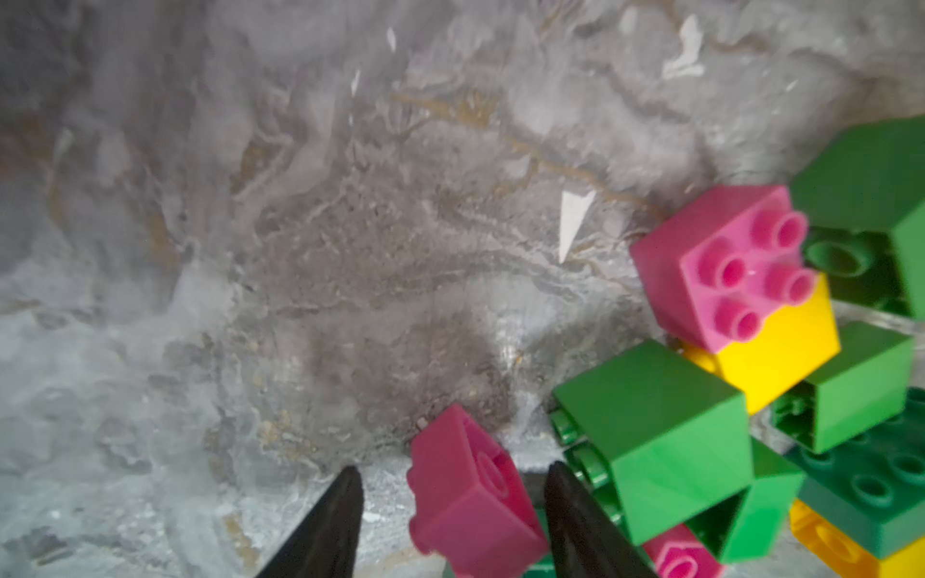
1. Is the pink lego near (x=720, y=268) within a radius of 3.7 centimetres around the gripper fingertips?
No
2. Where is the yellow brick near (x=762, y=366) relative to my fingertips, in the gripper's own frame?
9.9 centimetres to the right / 2.4 centimetres up / 1.9 centimetres forward
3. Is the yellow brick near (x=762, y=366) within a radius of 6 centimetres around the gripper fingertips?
No
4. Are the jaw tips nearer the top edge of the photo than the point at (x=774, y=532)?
Yes
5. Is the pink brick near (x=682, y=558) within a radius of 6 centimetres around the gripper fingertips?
No
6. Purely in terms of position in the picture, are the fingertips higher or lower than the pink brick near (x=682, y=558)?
Higher
